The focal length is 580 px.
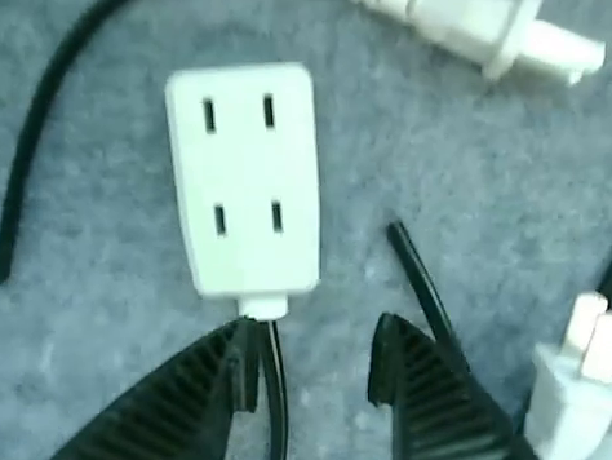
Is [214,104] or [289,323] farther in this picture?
[289,323]

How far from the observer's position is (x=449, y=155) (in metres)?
0.14

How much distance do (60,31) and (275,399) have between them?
0.10 m

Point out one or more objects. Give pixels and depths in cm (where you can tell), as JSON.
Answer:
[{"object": "black cord", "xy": [274, 434]}, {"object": "outlet block", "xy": [243, 182], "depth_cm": 12.2}]

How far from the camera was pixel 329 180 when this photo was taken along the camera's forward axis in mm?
138

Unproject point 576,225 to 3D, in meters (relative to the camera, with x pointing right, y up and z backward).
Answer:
(0.064, 0.001, -0.137)

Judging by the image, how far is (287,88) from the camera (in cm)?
12.0

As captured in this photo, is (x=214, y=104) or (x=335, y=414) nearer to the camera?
(x=214, y=104)

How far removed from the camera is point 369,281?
0.14 meters

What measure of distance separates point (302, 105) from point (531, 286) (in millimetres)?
70

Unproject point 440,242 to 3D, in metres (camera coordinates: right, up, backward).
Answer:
(0.032, -0.003, -0.139)

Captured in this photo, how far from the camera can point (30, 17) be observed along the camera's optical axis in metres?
0.14

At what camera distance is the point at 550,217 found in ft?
0.45

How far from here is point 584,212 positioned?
0.447ft

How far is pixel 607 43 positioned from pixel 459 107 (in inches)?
1.39

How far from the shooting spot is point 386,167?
5.39 inches

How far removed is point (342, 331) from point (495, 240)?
4.3 centimetres
